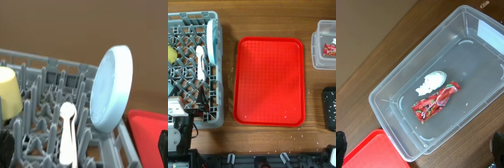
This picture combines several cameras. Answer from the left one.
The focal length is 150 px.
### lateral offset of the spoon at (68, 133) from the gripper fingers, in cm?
3.6 centimetres to the left

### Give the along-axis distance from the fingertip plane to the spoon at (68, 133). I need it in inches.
5.9 inches

